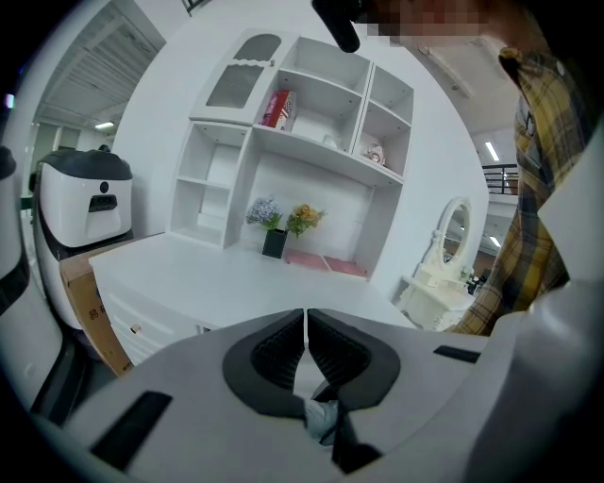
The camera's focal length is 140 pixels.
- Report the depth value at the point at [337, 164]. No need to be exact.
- Somewhere near 629 mm.
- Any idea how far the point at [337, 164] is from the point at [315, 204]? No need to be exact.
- approx 240 mm
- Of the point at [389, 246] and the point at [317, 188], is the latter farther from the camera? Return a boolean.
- False
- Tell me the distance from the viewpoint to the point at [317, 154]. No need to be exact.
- Estimated at 578 mm.
